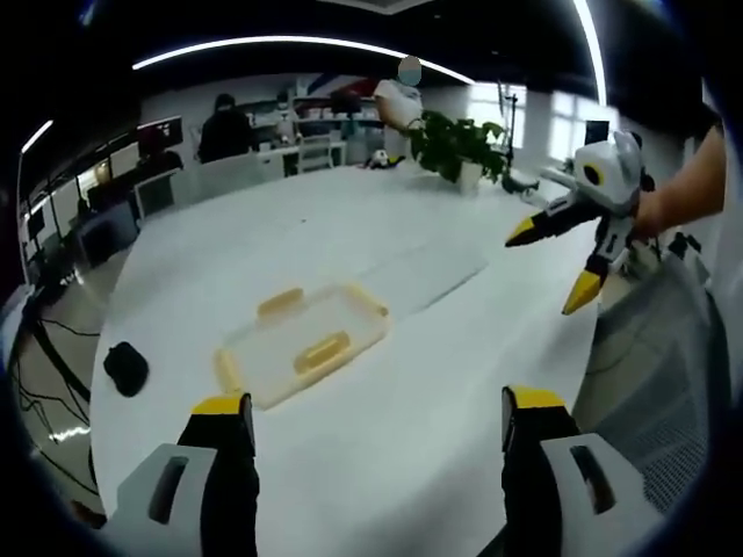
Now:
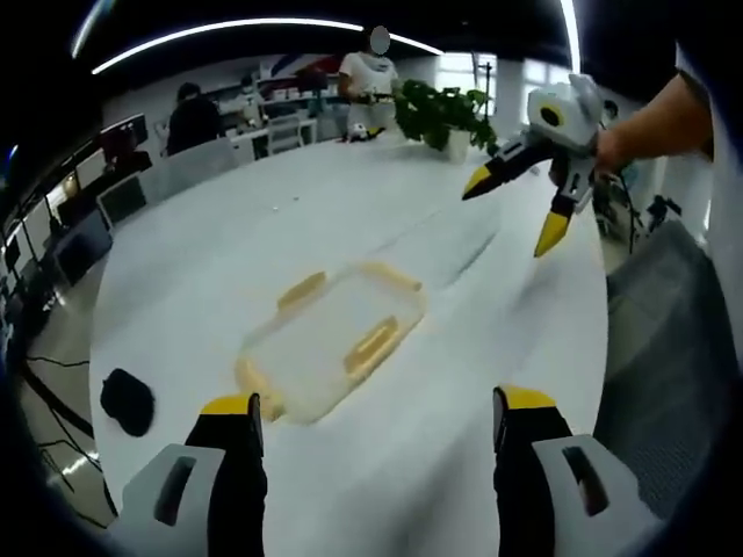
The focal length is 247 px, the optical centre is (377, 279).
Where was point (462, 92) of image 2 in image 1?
[477, 124]
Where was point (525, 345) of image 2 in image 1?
[480, 378]
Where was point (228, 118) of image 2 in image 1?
[262, 132]
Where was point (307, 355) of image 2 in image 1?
[273, 355]
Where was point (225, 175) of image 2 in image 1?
[249, 189]
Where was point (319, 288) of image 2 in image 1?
[300, 301]
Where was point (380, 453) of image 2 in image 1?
[309, 447]
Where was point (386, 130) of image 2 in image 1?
[405, 159]
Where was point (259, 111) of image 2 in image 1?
[293, 128]
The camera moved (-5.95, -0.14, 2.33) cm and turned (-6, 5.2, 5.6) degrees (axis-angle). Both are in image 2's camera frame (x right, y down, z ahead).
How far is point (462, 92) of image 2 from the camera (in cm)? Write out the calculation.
Same point in image 1: (477, 124)
Lens distortion: too large to triangulate
Estimated depth ≈ 63.3 cm
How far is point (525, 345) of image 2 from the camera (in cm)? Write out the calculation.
Same point in image 1: (480, 378)
Lens distortion: too large to triangulate
Estimated depth ≈ 21.2 cm
